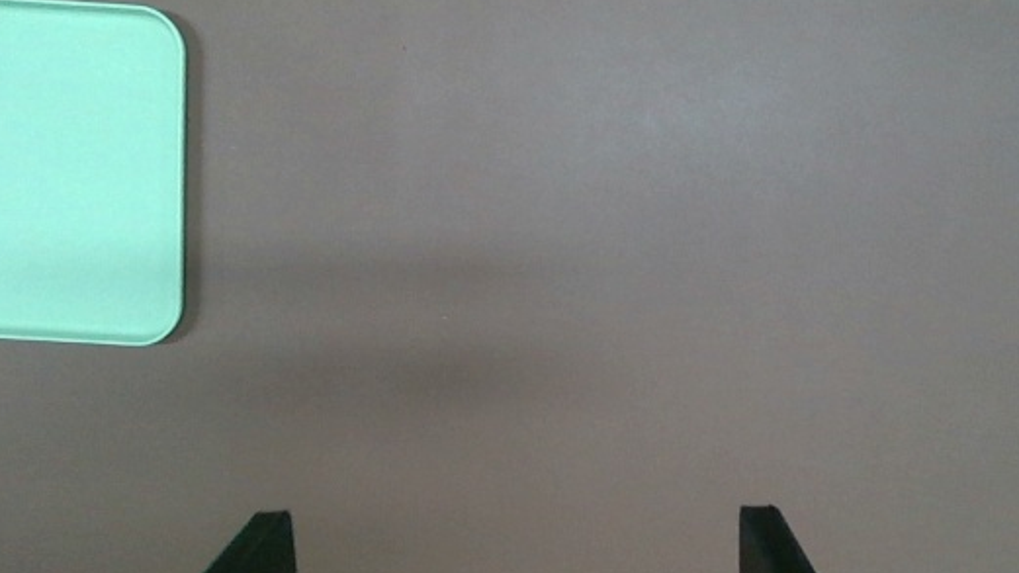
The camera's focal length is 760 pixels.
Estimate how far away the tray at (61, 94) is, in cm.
60.0
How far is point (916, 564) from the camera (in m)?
0.64
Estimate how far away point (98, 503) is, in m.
0.62
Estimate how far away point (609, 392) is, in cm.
61.8
